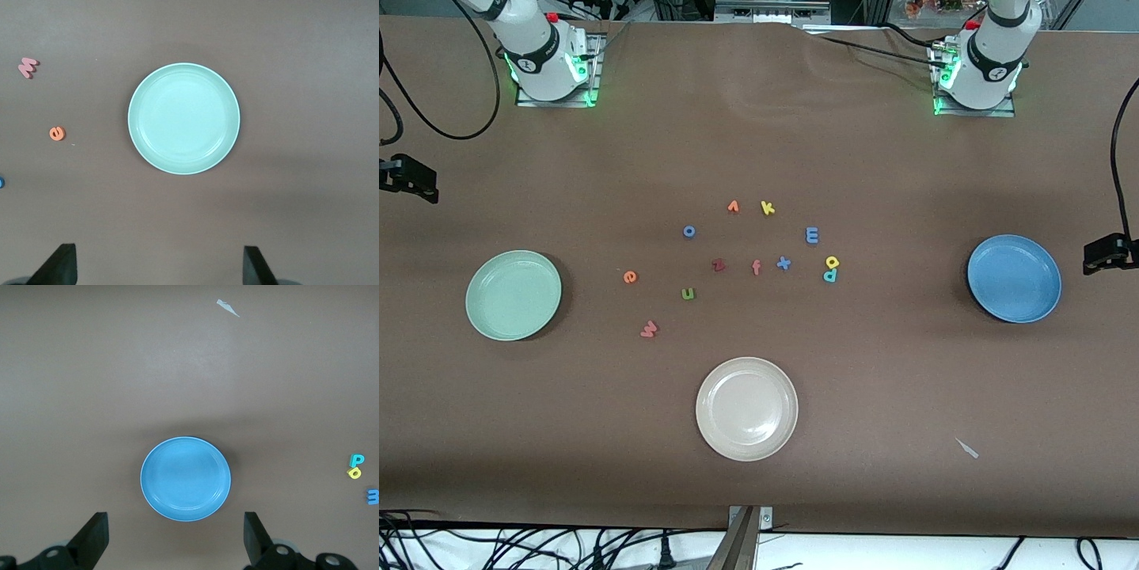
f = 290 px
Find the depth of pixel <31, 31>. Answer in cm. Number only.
48.9
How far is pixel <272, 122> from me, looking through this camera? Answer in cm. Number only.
53.5
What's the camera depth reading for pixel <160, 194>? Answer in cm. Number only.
55.7
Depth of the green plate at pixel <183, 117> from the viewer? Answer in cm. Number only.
52.3
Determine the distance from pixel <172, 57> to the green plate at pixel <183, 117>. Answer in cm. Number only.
10.7
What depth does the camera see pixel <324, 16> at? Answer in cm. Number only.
50.1
